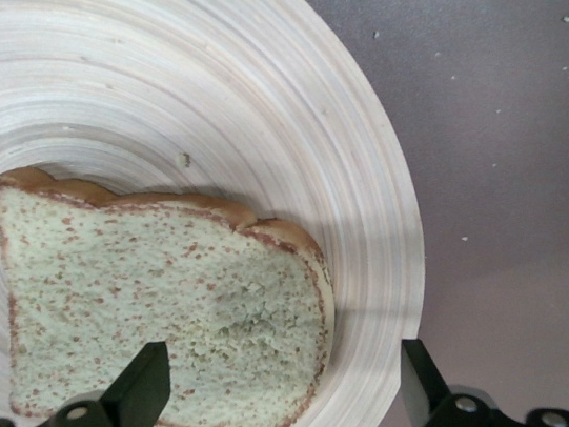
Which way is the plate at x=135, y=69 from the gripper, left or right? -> left
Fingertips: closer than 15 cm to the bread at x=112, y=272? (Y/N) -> Y
